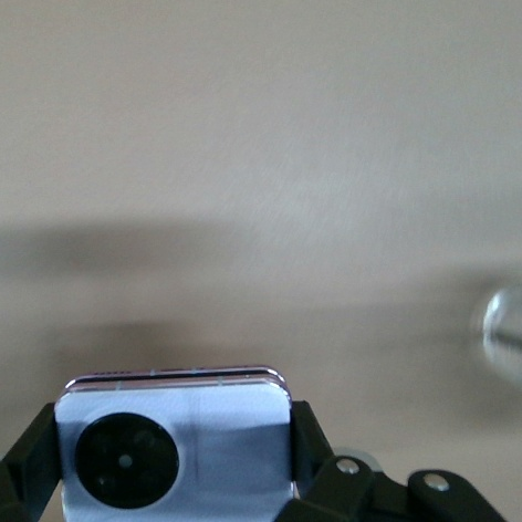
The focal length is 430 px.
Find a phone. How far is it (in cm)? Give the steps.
Location: (160, 445)
Endpoints: (60, 446), (290, 443)
Span in pixels = √((290 − 60)² + (446 − 443)²) = 230 px
Real span ≈ 7.4 cm
Depth = focal length × real span ÷ span in pixels = 430 × 7.4 ÷ 230 = 13.8 cm
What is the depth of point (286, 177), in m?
0.241
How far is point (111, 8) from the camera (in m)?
0.234
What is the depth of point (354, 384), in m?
0.249
